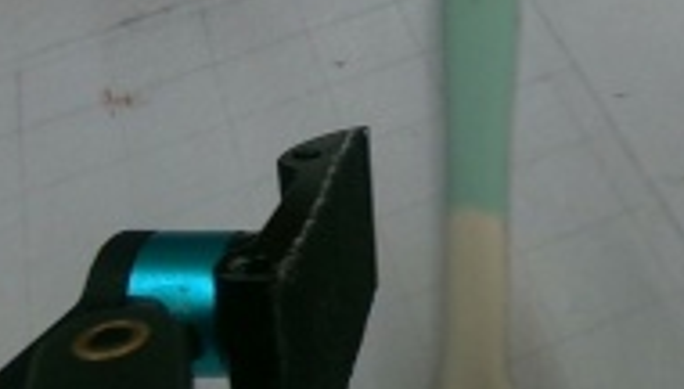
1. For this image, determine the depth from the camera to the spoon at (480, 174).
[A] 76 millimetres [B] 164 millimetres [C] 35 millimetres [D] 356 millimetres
B
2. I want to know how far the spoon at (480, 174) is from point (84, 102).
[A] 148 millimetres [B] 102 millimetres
B
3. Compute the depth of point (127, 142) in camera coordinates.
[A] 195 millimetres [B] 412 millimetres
A
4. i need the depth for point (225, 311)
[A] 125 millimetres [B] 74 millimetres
B
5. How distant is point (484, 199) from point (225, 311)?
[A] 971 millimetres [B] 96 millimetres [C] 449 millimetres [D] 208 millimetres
B
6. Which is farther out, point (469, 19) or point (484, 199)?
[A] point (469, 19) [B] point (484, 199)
A
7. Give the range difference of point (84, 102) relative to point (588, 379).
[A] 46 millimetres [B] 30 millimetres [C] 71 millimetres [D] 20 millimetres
C
